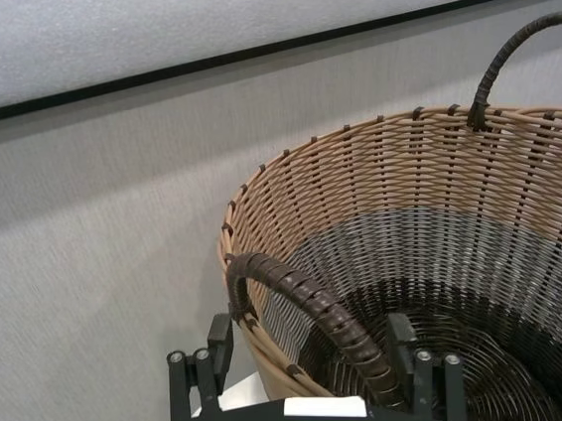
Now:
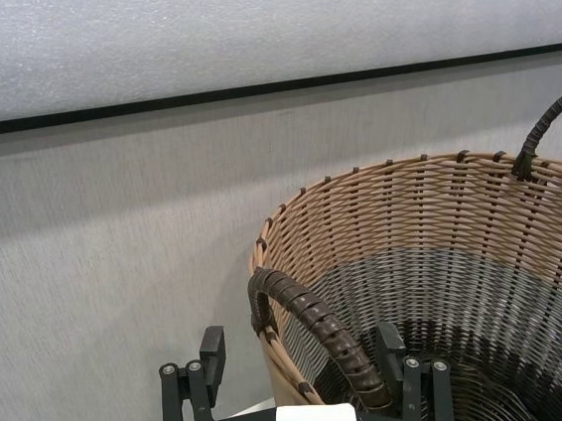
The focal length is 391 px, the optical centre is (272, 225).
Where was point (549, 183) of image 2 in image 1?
[503, 130]
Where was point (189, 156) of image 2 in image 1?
[149, 137]
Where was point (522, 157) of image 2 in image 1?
[476, 107]
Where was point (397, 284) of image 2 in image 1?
[367, 247]
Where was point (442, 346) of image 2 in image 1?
[417, 300]
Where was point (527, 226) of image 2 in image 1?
[486, 175]
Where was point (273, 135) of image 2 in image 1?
[233, 108]
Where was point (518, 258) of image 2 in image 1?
[480, 207]
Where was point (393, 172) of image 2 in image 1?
[352, 137]
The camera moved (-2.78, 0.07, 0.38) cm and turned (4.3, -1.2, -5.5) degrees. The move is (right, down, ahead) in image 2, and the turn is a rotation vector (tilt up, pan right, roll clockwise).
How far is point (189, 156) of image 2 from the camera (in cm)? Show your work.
Match in image 1: (149, 137)
Lens distortion: small
Without the rotation = (149, 137) rotated by (-4.3, 1.2, 5.5) degrees = (167, 157)
Parallax in x = 167 − 189 = -22 px
Pixels from centre = 167 − 272 = -105 px
Depth = (focal length × move right − pixels from centre × move ahead) / parallax = (391 × (-2.78) − (-105) × 0.38) / (-22) = (-1086.98 − (-39.9)) / (-22) = -1047.08 / (-22) = 47.6 cm
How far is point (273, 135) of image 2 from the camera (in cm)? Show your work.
Match in image 1: (233, 108)
Lens distortion: small
Without the rotation = (233, 108) rotated by (-4.3, 1.2, 5.5) degrees = (252, 137)
Parallax in x = 252 − 273 = -21 px
Pixels from centre = 252 − 272 = -20 px
Depth = (focal length × move right − pixels from centre × move ahead) / parallax = (391 × (-2.78) − (-20) × 0.38) / (-21) = (-1086.98 − (-7.6)) / (-21) = -1079.38 / (-21) = 51.4 cm
